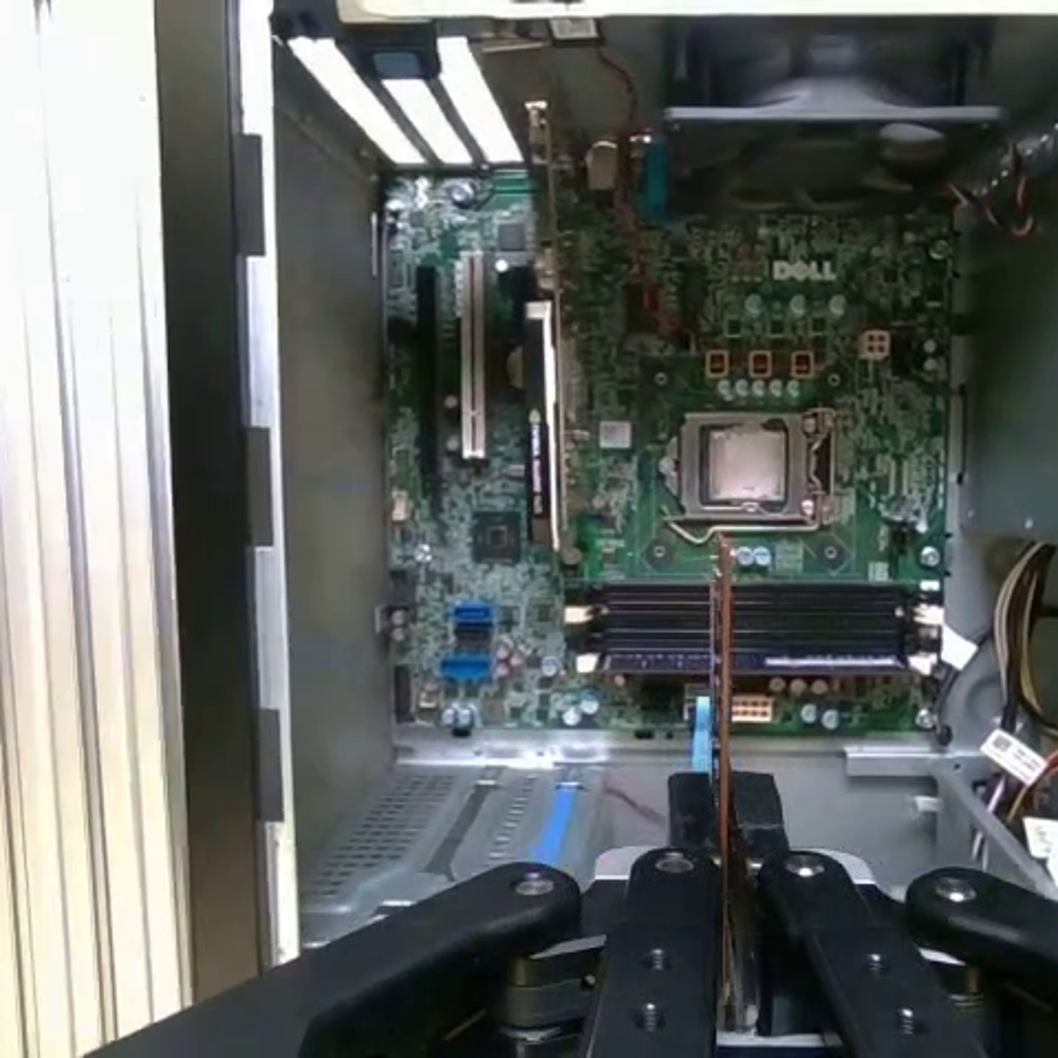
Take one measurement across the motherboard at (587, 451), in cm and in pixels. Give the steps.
Physical size ~ 24.4 cm
Opposite edges: (388, 449), (945, 455)
Apparent size = sqrt((945 - 388)**2 + (455 - 449)**2) = 557 px
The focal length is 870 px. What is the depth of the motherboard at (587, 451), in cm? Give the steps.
Depth = focal length * physical size / apparent size = 870 * 24.4 / 557 = 38.1 cm
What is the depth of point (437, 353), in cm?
37.4
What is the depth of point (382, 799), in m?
0.362
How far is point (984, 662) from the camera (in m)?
0.395
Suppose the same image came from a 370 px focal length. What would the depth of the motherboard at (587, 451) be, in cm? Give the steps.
Depth = focal length * physical size / apparent size = 370 * 24.4 / 557 = 16.2 cm
